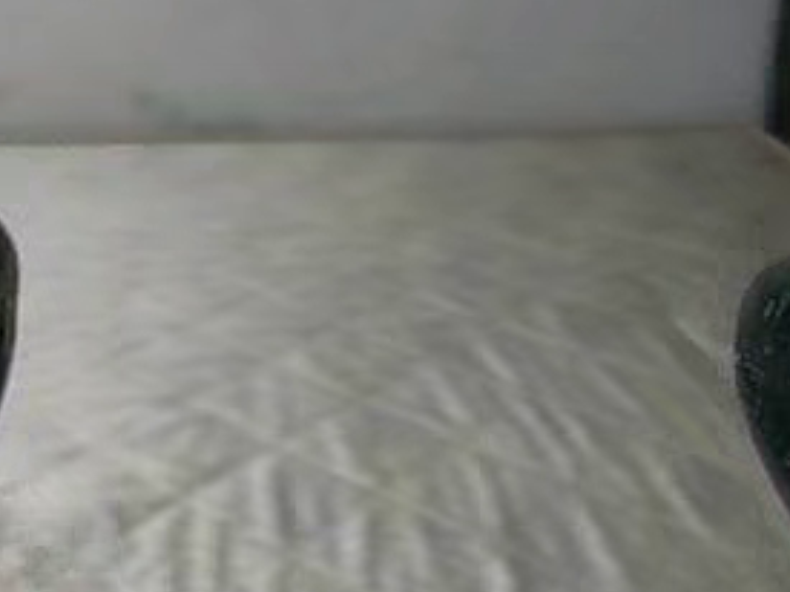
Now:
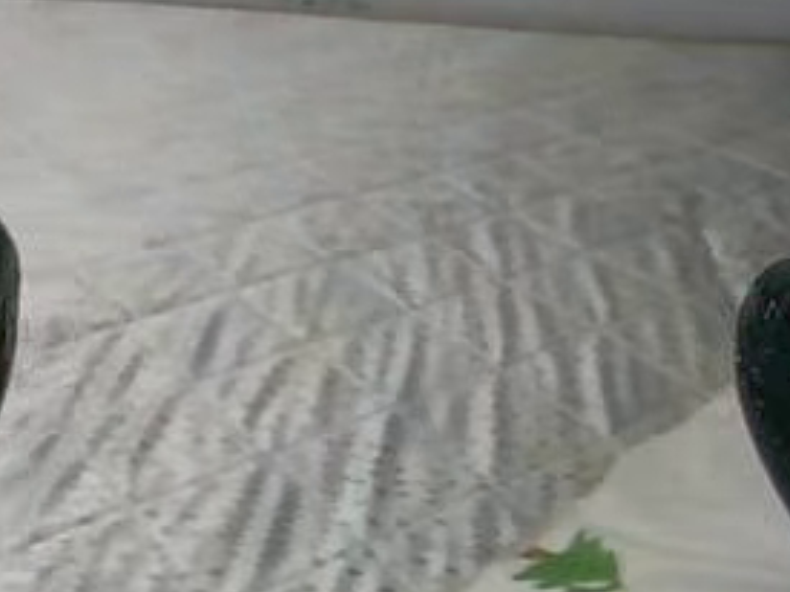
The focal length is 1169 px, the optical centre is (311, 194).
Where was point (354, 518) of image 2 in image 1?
out of view
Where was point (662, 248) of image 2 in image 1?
[654, 341]
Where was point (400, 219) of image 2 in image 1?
[402, 344]
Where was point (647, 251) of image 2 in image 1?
[642, 346]
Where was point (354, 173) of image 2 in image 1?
[334, 303]
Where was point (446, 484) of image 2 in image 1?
out of view
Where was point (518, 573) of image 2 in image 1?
out of view
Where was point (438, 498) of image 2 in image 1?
out of view
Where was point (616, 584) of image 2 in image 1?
out of view
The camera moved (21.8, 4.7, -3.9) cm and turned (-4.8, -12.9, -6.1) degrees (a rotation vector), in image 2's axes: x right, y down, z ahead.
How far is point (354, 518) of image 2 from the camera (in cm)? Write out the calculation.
In image 1: out of view, so can't triangulate
Estimated depth: about 68.0 cm
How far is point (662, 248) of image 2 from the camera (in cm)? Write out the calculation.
In image 1: (654, 341)
Lens distortion: small
Corrected for the turn = (654, 341) rotated by (4.8, 12.9, 6.1) degrees = (946, 305)
Shift in x = 946 - 662 = 284 px
Pixels from centre = 946 - 311 = 635 px
Depth = (focal length * move right - pixels from centre * move ahead) / shift = (1169 * 21.8 - 635 * (-3.9)) / 284 = (25484.2 - (-2476.5)) / 284 = 27960.7 / 284 = 98.5 cm
